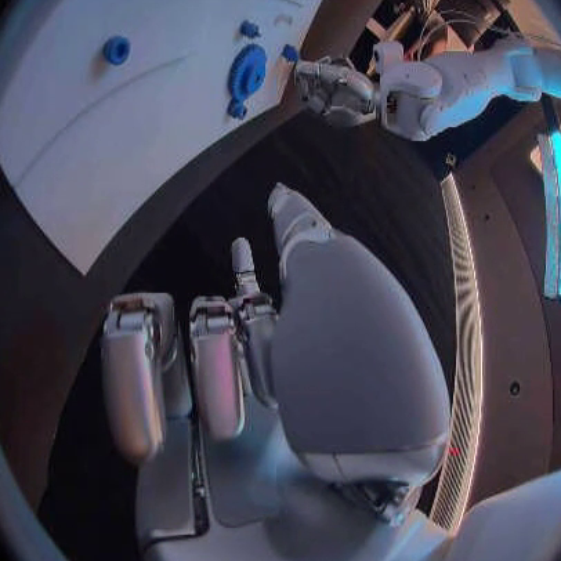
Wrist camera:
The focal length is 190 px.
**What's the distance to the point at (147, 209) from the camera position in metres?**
approximately 0.193 m

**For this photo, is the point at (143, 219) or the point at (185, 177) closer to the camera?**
the point at (143, 219)

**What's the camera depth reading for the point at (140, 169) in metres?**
approximately 0.141 m

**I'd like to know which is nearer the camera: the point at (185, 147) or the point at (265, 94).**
the point at (185, 147)

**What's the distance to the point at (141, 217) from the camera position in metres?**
approximately 0.190 m

